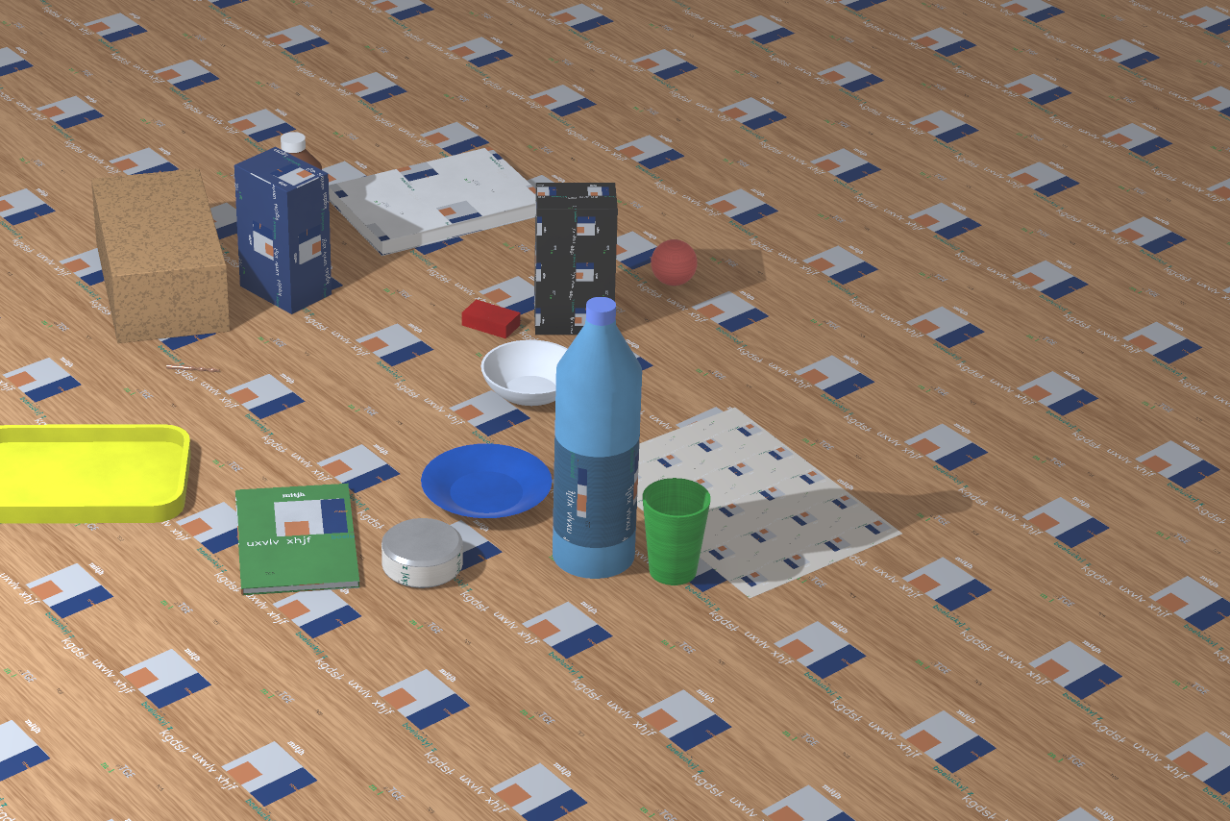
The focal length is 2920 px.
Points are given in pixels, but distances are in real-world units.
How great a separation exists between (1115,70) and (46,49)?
4.909 ft

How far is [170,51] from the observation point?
4.070 metres

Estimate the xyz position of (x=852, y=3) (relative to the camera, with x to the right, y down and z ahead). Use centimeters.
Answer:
(34.8, -59.5, 426.3)

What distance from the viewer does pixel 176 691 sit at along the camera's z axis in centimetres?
289.7

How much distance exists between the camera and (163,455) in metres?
3.236

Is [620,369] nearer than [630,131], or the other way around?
[620,369]

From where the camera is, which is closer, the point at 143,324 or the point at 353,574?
the point at 353,574

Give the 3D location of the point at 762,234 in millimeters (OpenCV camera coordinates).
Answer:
(187, -223, 3691)

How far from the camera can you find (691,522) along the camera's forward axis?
301.5 cm

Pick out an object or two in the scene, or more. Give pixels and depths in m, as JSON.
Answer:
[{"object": "book", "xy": [434, 200], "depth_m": 3.696}, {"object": "bowl", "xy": [524, 371], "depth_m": 3.393}]

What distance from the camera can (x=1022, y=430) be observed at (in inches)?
131.22

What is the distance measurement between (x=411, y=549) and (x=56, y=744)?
1.429 ft

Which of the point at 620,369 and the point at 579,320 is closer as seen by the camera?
the point at 620,369

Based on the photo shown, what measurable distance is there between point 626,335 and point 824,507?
40.8 cm

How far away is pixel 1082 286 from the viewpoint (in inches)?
141.98

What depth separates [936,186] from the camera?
3.807 metres

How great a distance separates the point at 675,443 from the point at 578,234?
289 millimetres

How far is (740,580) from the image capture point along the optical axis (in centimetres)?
307.8
